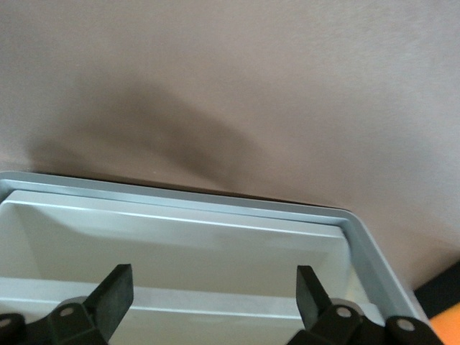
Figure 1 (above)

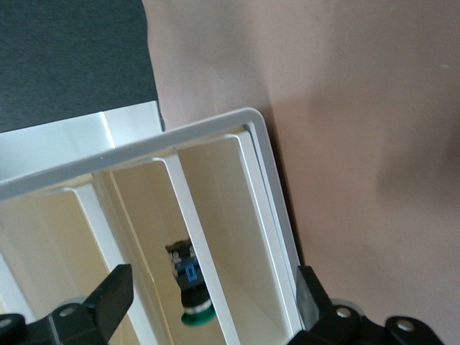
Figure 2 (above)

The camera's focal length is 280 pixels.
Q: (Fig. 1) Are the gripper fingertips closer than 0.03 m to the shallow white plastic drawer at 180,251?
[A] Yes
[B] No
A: B
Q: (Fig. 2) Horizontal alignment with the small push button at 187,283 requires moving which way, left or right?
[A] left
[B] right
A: A
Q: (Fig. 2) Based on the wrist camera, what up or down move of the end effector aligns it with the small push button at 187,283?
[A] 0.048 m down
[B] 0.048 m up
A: A
